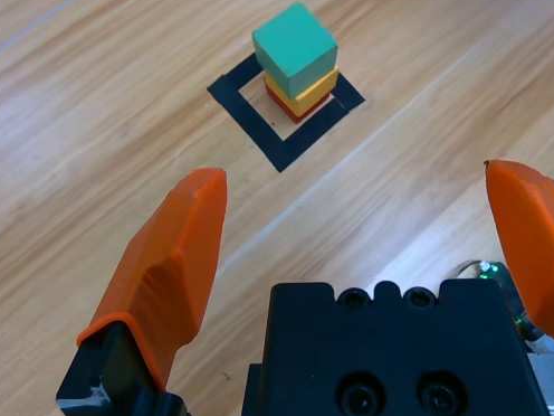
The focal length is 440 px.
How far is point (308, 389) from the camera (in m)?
0.06
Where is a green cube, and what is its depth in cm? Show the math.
Location: (295, 49)
Edge pixels: (274, 18), (317, 79)
Apparent size = sqrt((317 - 274)**2 + (79 - 18)**2) = 75 px
Actual size ~ 5.0 cm
Distance from the camera = focal length * actual size / apparent size = 440 * 5.0 / 75 = 29.3 cm
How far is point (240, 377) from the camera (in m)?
0.34
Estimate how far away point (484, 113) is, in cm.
40.2
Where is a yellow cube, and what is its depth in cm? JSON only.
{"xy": [325, 85], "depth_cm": 34.5}
